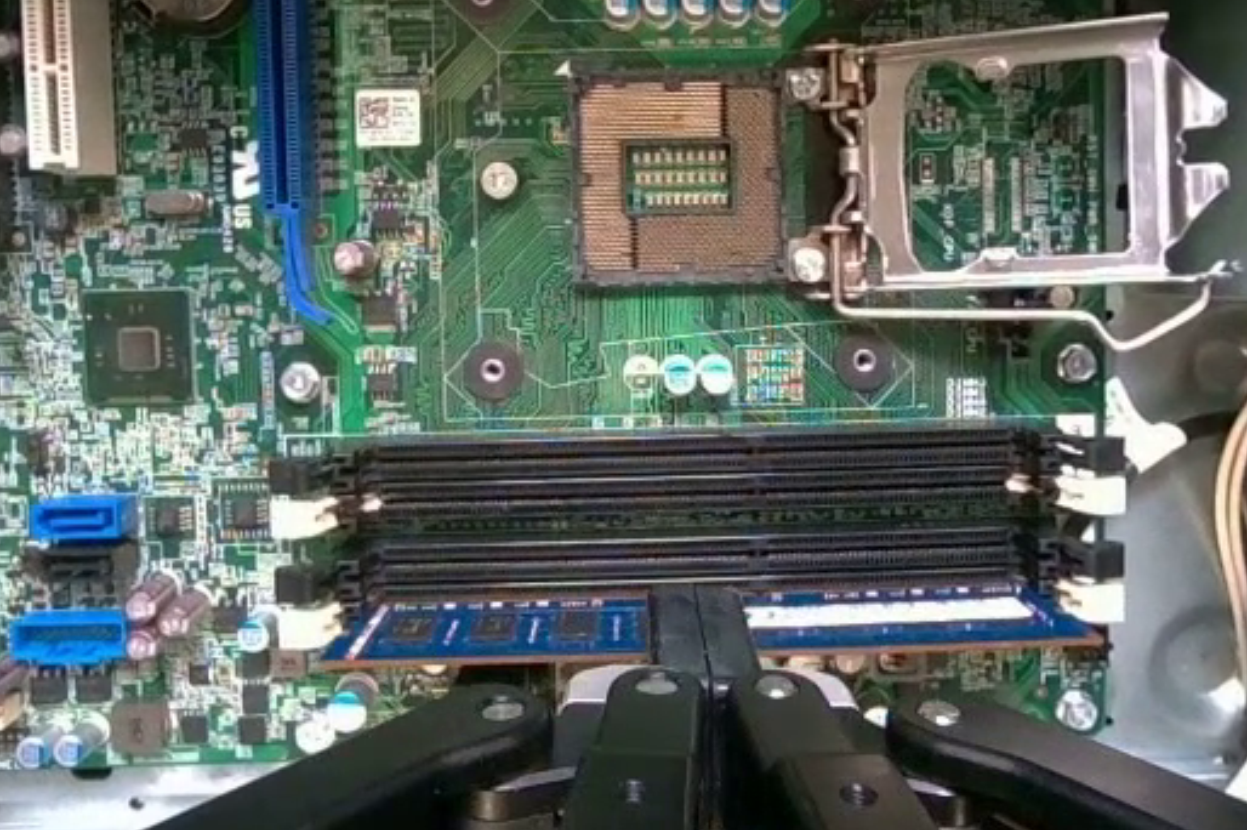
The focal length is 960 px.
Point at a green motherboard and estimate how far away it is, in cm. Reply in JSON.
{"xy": [508, 314], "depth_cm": 19.4}
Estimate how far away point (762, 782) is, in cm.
9.9
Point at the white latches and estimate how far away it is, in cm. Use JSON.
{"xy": [1092, 605], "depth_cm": 18.0}
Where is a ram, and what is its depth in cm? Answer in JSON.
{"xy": [581, 629], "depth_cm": 17.7}
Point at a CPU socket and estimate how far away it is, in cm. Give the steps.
Position in the image: (680, 171)
Edge pixels: (578, 183), (779, 177)
Size in pixels = sqrt((779 - 578)^2 + (183 - 177)^2) = 201 px
Actual size ≈ 4.0 cm
Depth = focal length * actual size / size in pixels = 960 * 4.0 / 201 = 19.1 cm
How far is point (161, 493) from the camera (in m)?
0.196
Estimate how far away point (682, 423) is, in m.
0.195
